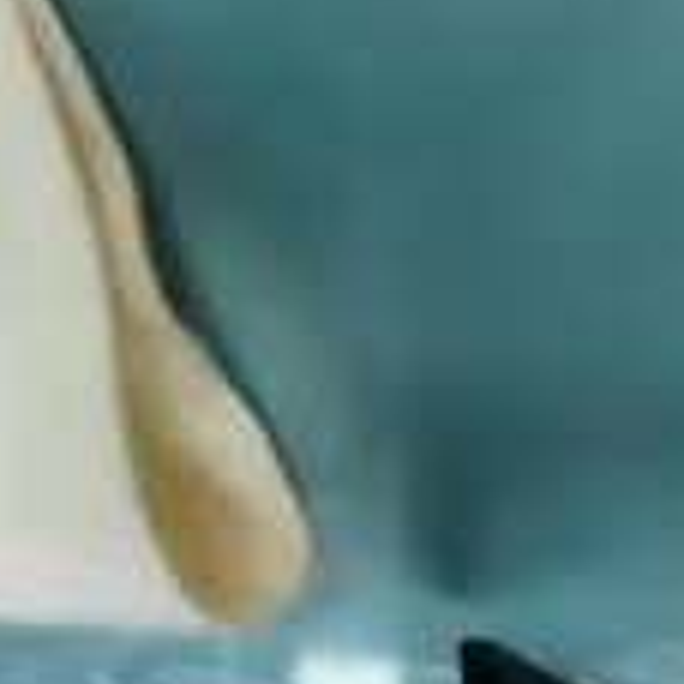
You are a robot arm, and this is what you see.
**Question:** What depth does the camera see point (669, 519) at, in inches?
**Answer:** 6.7 in

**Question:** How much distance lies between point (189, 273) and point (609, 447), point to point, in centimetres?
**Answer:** 5.4 cm

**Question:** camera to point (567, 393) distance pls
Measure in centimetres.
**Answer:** 16.1 cm

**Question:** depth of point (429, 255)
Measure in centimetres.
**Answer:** 15.4 cm

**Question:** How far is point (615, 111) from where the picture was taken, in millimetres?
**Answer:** 136 mm

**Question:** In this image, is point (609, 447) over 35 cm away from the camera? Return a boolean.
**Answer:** False

